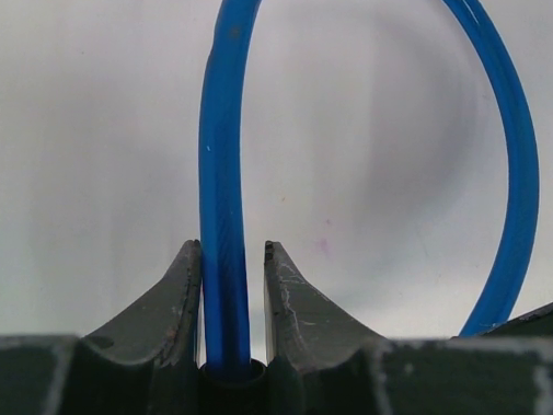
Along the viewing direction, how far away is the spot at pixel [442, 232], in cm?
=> 23.9 cm
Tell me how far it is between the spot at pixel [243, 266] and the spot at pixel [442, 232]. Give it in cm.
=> 14.5 cm
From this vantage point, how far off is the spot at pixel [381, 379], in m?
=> 0.040 m
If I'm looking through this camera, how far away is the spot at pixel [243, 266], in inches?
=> 5.0 in
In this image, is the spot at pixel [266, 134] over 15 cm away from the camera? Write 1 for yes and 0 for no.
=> 1
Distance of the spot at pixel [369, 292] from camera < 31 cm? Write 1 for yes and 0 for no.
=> 1
